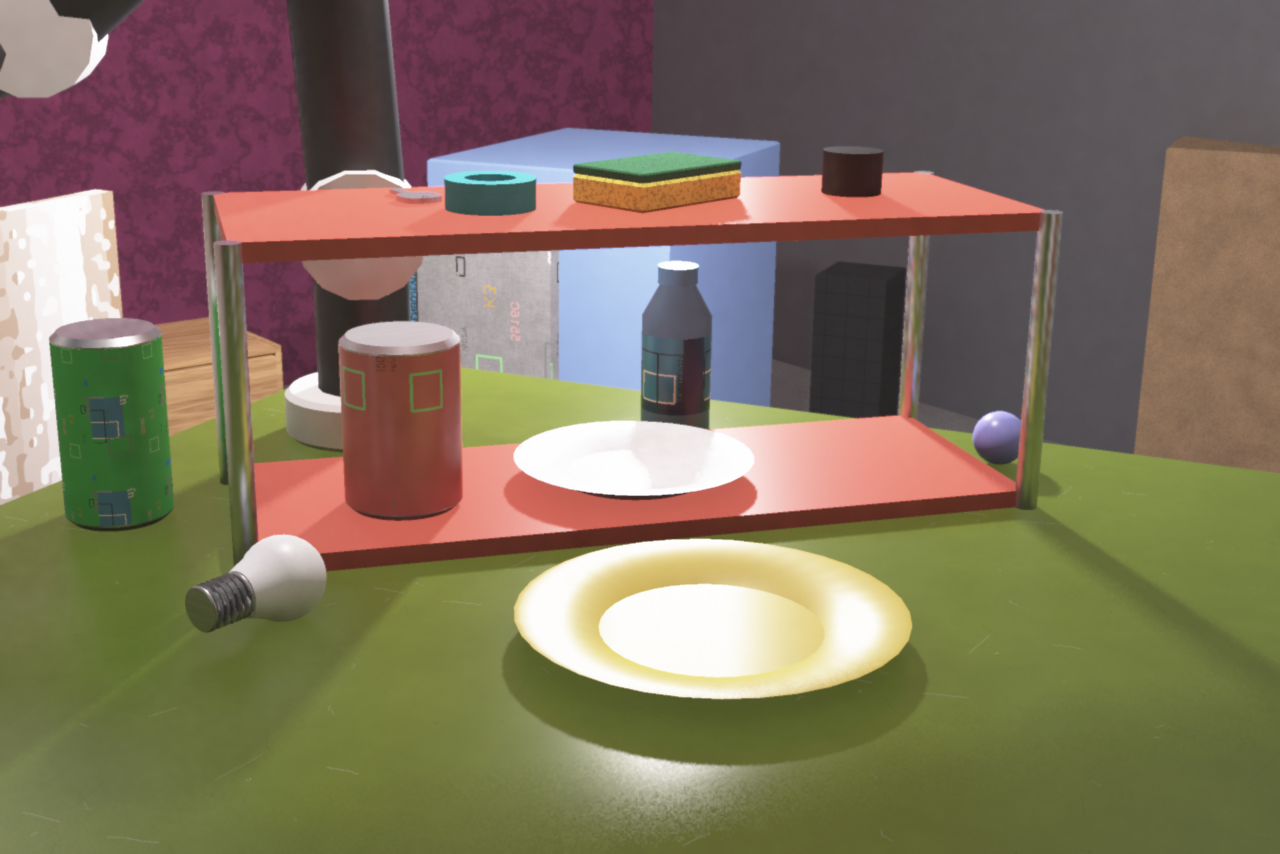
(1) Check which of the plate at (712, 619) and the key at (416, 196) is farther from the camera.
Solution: The key.
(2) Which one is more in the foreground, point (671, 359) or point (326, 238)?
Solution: Point (326, 238).
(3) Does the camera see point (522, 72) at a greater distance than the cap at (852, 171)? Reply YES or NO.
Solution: YES.
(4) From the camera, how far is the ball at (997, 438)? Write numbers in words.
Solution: One hundred fourteen centimetres.
